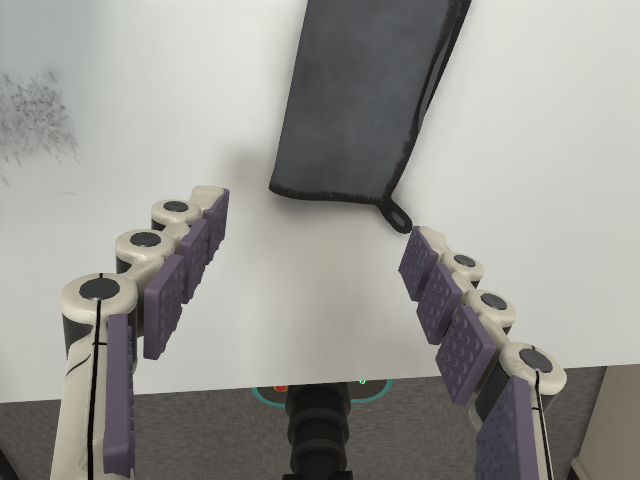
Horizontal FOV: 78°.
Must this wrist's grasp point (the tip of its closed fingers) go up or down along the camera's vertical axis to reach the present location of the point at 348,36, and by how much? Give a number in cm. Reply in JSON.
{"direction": "up", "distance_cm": 11.2}

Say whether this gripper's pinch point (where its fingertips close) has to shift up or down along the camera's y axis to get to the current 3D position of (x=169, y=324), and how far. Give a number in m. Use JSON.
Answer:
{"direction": "down", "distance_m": 0.019}

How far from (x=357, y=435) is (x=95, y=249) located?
1.706 m

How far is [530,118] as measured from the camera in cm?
25.1

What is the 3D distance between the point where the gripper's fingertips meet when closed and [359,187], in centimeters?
11.8

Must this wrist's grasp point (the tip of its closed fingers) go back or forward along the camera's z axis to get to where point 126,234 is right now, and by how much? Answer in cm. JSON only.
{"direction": "back", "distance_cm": 4.2}

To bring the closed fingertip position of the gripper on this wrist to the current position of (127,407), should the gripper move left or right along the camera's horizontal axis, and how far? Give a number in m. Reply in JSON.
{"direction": "left", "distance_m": 0.031}

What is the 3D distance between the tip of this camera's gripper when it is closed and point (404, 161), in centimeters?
12.8

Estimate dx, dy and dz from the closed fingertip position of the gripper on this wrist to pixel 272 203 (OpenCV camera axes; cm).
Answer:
(-3.3, -2.9, 12.4)

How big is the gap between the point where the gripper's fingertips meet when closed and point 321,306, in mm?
170

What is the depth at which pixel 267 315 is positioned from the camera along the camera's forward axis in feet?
1.034

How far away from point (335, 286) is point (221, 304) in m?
0.091

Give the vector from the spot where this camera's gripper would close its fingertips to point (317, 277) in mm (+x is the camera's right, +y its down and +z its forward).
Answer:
(-1, 26, 151)

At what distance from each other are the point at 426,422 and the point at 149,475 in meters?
1.300

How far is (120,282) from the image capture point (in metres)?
0.089

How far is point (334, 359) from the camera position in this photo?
0.336 meters

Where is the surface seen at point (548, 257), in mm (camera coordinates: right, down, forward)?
(172, 13, 295)

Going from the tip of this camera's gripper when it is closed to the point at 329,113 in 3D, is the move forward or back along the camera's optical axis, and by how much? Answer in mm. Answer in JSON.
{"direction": "forward", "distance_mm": 77}

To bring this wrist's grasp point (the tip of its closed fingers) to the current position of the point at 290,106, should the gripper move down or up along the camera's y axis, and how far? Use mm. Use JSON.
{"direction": "up", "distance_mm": 82}

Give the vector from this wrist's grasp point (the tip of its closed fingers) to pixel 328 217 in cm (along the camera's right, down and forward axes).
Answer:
(0.7, -1.9, 12.9)
